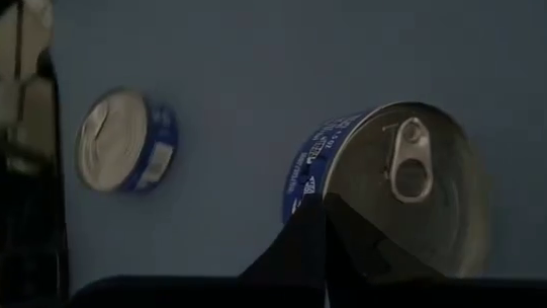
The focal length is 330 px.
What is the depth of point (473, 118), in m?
0.173
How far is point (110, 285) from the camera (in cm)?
3.4
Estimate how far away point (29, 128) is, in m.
0.375
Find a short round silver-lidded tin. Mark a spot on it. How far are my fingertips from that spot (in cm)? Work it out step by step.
Where the fingertips would meet: pixel (320, 204), depth: about 10.9 cm
Short round silver-lidded tin: pixel (126, 140), depth: about 24.8 cm
Forward = object depth - fingertip depth = 24.8 - 10.9 = 13.9 cm
Right of the fingertips: about -13.3 cm
Down from the fingertips: about -2.5 cm
Straight-line distance = sqrt(forward^2 + right^2 + down^2) = sqrt(13.9^2 + (-13.3)^2 + (-2.5)^2) = 19.4 cm
